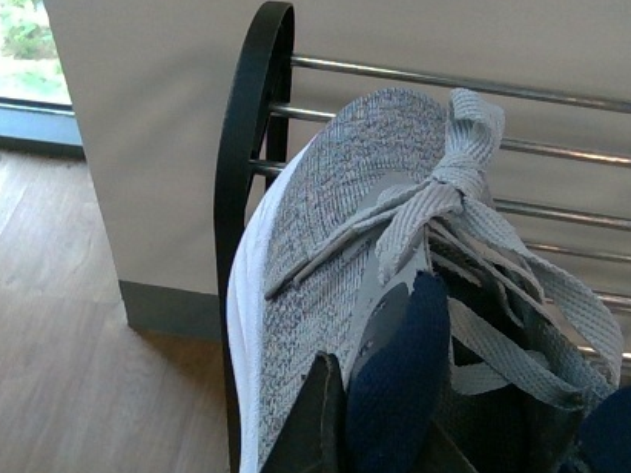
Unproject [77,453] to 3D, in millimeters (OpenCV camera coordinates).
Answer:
(-282, 257, 710)

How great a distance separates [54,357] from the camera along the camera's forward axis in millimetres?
794

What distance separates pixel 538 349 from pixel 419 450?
7.3 cm

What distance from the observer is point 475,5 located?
1.337ft

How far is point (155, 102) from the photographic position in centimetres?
51.0

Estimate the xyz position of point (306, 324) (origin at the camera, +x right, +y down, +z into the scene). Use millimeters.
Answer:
(-2, 18, 126)

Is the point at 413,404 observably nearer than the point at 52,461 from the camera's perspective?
Yes

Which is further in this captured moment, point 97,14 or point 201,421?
point 201,421

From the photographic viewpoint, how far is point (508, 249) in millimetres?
138

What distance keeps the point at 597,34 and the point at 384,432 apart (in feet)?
1.362

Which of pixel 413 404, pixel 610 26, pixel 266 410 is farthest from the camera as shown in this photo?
pixel 610 26

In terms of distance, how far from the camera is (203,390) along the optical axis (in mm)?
785

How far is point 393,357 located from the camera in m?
0.074

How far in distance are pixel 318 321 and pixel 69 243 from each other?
0.893 metres

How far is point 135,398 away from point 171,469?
10.5 cm

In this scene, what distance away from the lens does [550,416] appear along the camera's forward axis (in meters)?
0.126

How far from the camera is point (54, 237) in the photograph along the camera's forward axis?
94.2 centimetres
